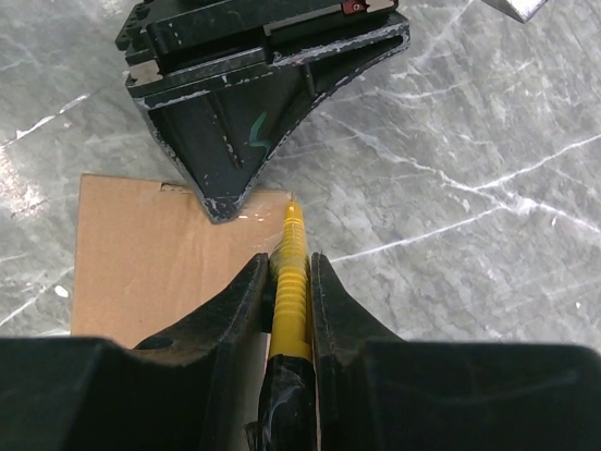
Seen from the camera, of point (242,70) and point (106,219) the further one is point (106,219).
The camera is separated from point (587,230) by 35.0 cm.
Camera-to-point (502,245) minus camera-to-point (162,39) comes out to 19.6 cm.
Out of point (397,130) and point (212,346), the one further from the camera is point (397,130).
